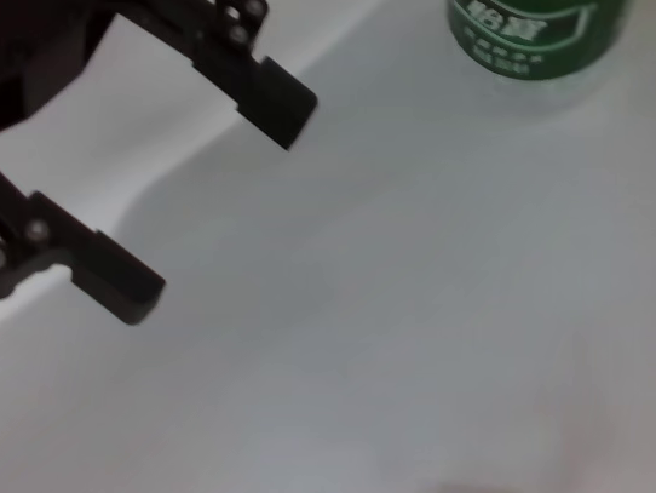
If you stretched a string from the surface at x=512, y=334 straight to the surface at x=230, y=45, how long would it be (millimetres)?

They're about 131 mm apart.

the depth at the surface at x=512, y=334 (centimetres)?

24.2 cm.

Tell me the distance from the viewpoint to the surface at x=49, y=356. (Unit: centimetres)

26.9 cm, roughly.

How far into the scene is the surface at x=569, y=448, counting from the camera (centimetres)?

Somewhere near 23.0 cm.

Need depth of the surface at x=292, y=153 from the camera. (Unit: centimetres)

The surface at x=292, y=153 sits about 27.4 cm away.

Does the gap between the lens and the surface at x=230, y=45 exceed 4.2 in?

Yes.

